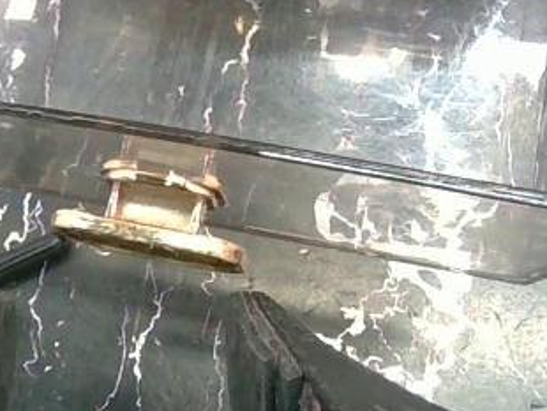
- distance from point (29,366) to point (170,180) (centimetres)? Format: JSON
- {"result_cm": 14.0}
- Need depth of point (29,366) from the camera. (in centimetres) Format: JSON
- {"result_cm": 23.9}
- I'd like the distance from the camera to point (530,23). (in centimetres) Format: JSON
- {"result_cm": 26.6}
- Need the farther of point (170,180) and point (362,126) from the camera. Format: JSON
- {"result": "point (362,126)"}
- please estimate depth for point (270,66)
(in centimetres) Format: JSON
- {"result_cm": 26.6}
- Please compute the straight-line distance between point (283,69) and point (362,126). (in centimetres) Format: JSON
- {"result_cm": 3.6}
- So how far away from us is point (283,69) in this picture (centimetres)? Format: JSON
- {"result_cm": 26.5}
